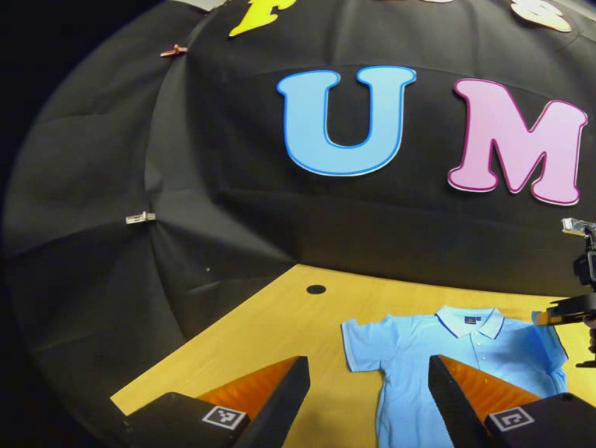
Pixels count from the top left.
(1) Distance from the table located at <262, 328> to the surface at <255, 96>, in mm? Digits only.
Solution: 657
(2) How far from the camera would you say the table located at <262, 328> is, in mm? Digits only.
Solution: 484
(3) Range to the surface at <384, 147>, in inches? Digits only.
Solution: 20.0
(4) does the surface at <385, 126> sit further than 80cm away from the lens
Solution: Nope
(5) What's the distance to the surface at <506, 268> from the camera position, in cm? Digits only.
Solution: 46.7
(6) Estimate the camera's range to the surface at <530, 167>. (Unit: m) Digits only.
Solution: 0.352
